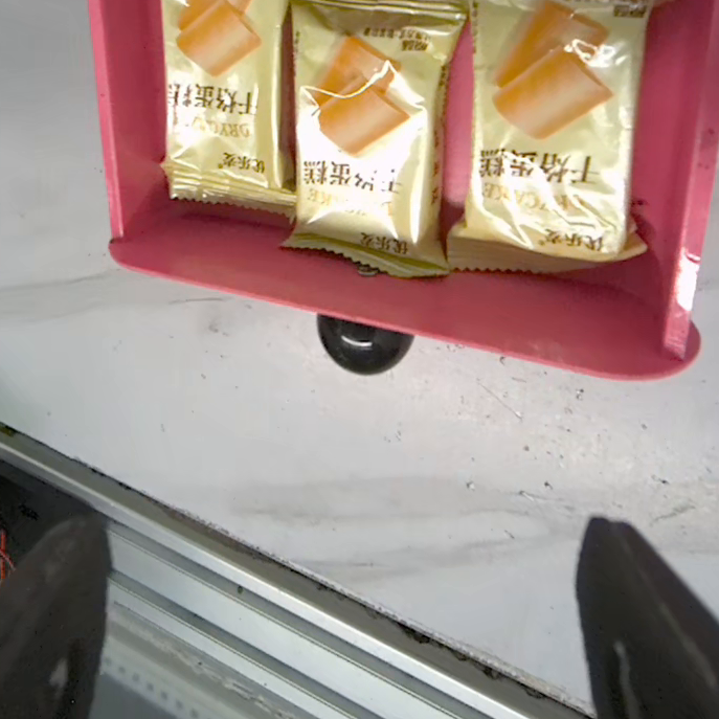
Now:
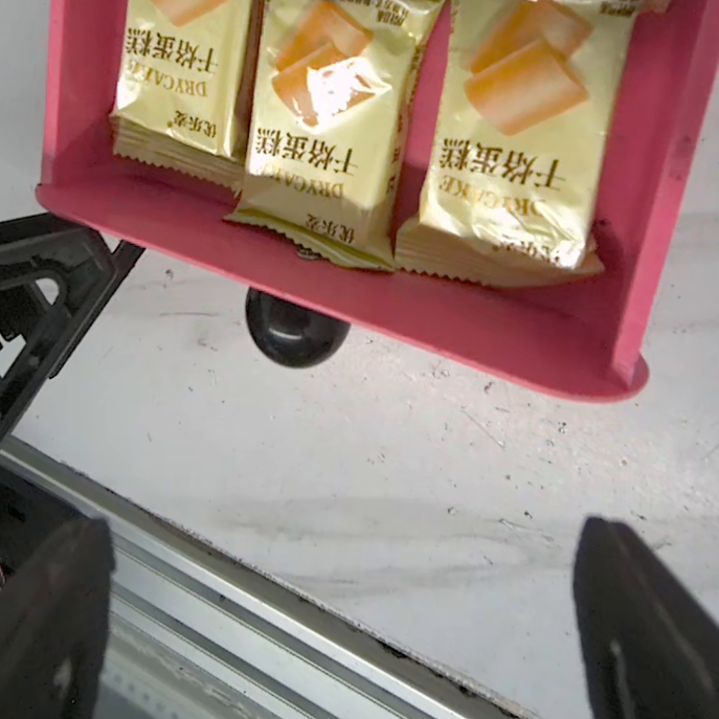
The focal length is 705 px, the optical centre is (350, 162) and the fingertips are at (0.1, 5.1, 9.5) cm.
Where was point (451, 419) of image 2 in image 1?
[467, 391]
